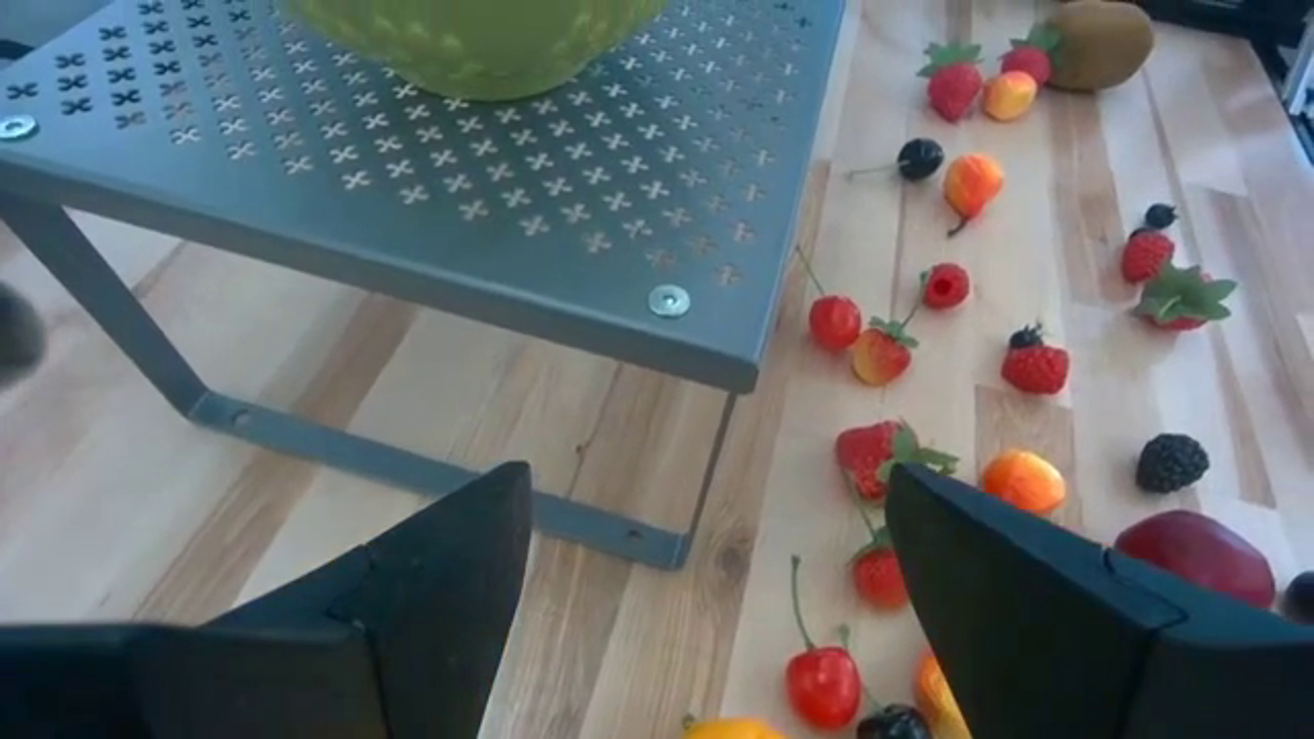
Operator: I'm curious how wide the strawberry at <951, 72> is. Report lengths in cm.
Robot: 3.4cm.
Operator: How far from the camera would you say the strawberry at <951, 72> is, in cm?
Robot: 44.2cm.
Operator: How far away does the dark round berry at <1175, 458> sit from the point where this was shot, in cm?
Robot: 28.6cm.
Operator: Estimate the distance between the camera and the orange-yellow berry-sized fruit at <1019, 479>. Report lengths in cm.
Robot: 26.9cm.
